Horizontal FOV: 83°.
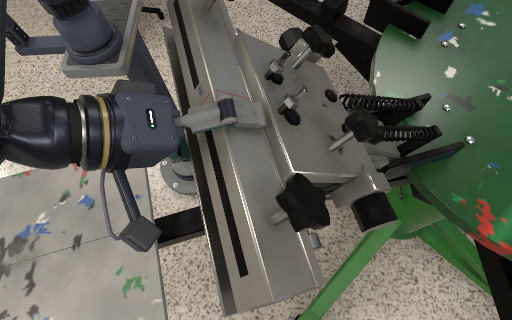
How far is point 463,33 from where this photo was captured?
0.681 metres

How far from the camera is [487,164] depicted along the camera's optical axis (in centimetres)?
54.0

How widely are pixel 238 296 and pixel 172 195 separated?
4.699 feet

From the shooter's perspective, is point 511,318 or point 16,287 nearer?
point 16,287

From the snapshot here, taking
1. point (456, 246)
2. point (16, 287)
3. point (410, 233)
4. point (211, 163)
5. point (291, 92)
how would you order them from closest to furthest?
point (211, 163)
point (291, 92)
point (16, 287)
point (456, 246)
point (410, 233)

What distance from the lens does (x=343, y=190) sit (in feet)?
1.164

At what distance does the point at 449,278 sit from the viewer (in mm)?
1359

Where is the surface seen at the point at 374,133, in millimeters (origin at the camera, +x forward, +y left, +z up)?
(291, -120, 27)

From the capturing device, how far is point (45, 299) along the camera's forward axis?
52.4 cm

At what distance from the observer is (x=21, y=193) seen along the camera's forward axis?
0.614 m

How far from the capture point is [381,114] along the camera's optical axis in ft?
1.838

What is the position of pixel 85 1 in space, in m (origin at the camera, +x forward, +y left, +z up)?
(0.601, 0.356, 0.331)

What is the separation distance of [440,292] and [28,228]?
1589mm

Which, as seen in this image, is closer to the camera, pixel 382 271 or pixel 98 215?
pixel 98 215

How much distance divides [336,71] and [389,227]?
1121 millimetres

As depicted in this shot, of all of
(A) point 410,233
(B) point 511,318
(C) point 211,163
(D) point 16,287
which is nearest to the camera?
(C) point 211,163

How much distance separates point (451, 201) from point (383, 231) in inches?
29.83

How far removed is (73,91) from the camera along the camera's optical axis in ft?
6.352

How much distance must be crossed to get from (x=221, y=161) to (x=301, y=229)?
10.3 centimetres

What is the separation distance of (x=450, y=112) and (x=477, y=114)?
0.052 metres

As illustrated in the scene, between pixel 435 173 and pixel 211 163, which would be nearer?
pixel 211 163

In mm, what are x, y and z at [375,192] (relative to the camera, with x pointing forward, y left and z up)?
(332, -138, -37)

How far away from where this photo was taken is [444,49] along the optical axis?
663 millimetres
